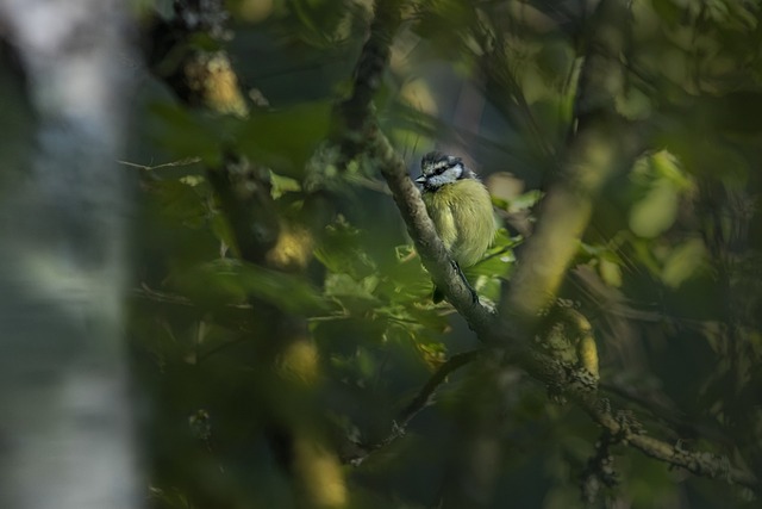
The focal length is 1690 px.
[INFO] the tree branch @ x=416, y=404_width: 0.01m
